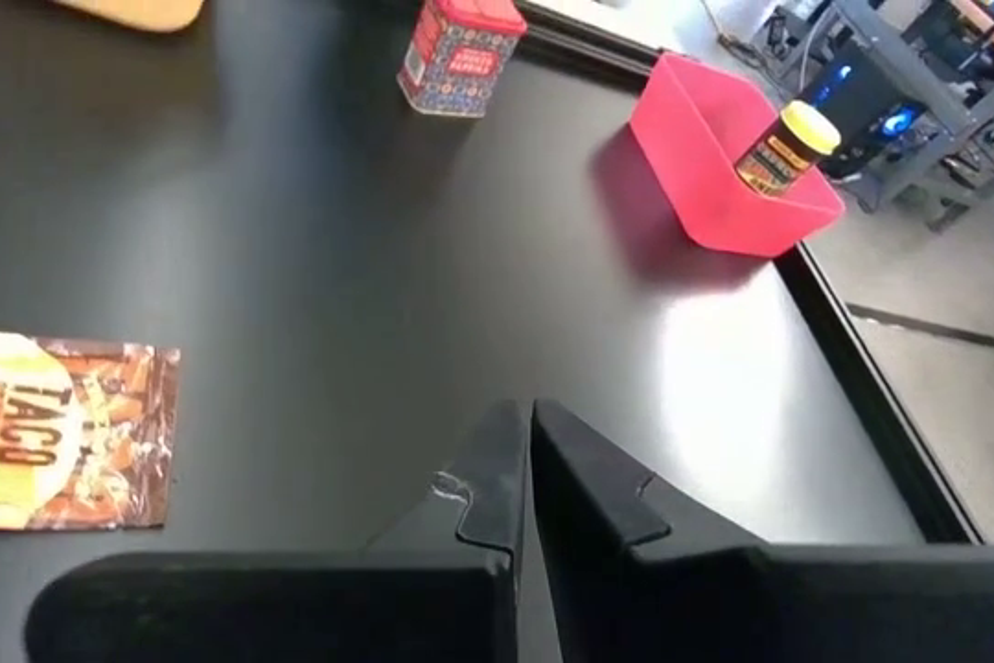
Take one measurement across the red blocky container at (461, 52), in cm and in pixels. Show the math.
Real size ≈ 6.7 cm
Edge pixels: (413, 38), (502, 69)
Apparent size = √((502 - 413)² + (69 - 38)²) = 94 px
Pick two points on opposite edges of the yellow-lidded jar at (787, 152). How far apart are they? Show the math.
Real size ≈ 4.4 cm
Edge pixels: (766, 131), (805, 170)
Apparent size = √((805 - 766)² + (170 - 131)²) = 55 px
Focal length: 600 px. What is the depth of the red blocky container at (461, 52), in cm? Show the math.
Distance = focal length · real size / apparent size = 600 · 6.7 / 94 = 42.8 cm
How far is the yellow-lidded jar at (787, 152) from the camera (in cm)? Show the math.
Distance = focal length · real size / apparent size = 600 · 4.4 / 55 = 48.0 cm
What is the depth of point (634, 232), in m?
0.48
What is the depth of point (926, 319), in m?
2.56
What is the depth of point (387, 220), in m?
0.37
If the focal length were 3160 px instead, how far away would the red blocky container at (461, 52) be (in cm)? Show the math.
Distance = focal length · real size / apparent size = 3160 · 6.7 / 94 = 225.2 cm
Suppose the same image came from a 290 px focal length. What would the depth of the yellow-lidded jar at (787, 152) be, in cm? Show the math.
Distance = focal length · real size / apparent size = 290 · 4.4 / 55 = 23.2 cm
